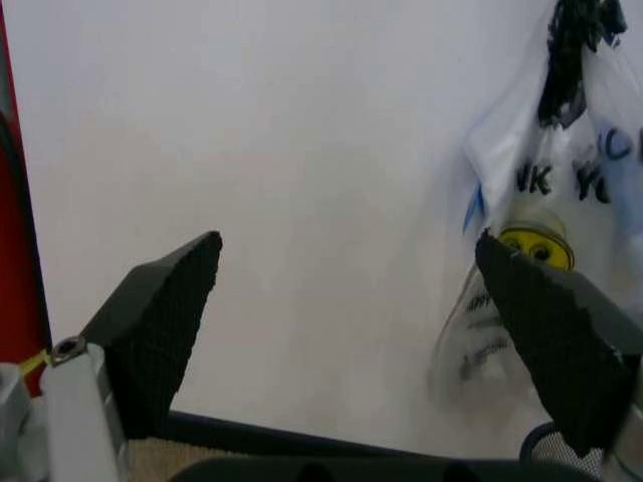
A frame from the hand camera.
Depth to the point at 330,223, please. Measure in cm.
Approximately 50.6 centimeters
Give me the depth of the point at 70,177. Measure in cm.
Approximately 52.2 centimeters
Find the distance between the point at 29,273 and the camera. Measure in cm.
Approximately 57.6 centimeters
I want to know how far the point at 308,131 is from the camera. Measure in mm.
Approximately 478 millimeters
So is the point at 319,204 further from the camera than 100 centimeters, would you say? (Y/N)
N
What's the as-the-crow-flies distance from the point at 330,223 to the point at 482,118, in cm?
Approximately 24.3 centimeters
